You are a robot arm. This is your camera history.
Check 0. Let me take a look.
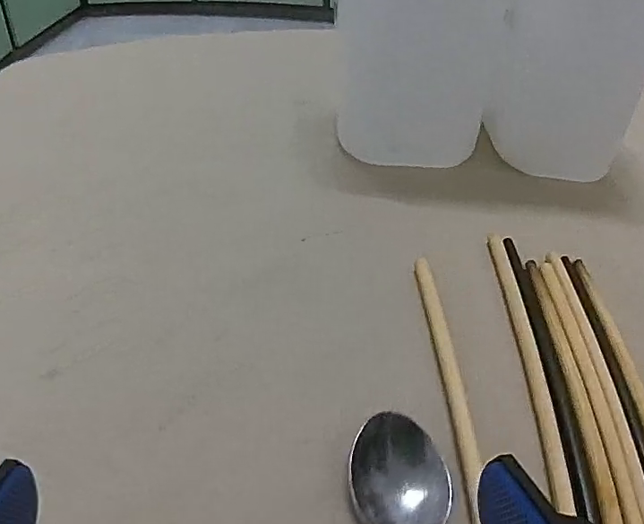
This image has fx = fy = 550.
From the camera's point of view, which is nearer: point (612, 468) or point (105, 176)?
Should be point (612, 468).
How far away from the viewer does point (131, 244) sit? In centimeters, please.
20 cm from the camera.
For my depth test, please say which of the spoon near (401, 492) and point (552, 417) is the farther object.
Point (552, 417) lies farther out.
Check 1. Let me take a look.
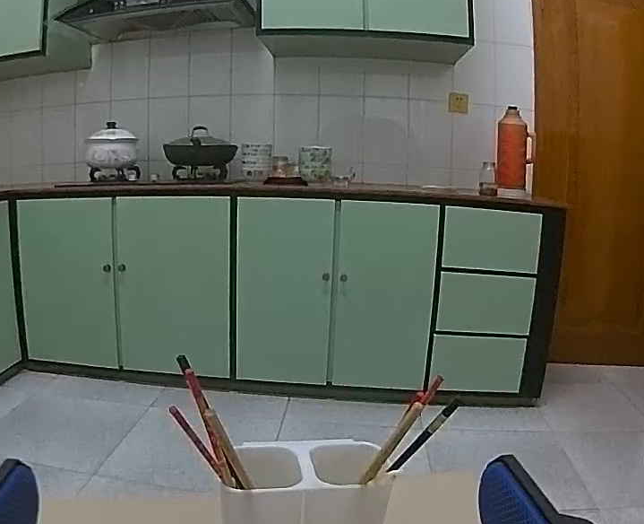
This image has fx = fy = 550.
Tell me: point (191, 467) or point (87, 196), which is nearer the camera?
Point (191, 467).
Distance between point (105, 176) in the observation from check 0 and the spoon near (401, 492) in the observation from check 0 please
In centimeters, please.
Just about 18 cm.
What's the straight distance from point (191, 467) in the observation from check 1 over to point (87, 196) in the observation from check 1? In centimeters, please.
Approximately 109 cm.
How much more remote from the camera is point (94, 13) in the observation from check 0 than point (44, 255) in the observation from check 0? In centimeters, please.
165 cm behind.
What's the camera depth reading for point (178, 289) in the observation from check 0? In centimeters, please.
Estimated at 19 cm.
